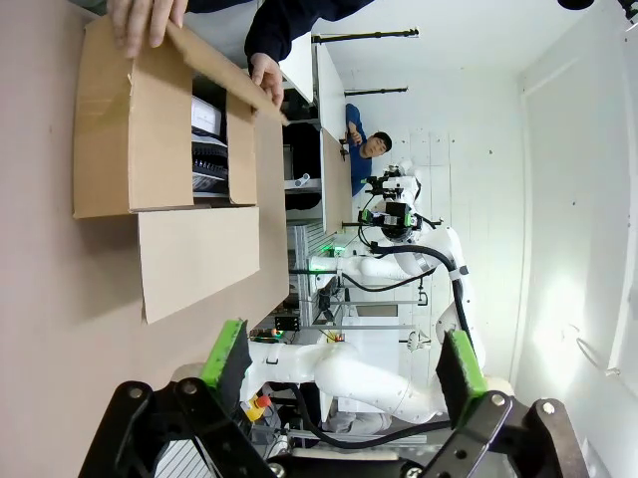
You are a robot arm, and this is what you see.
How far from the spot at (386, 336) is the spot at (580, 289)?
Options: 1.5m | 0.8m | 6.2m | 3.1m
1.5m

Tell me the distance between the spot at (514, 326) and the spot at (480, 268).
Options: 0.1m | 0.7m | 0.4m | 0.2m
0.7m

Find the distance between the spot at (509, 78) and the spot at (157, 162).
Options: 3.6m | 1.5m | 1.0m | 2.3m
3.6m

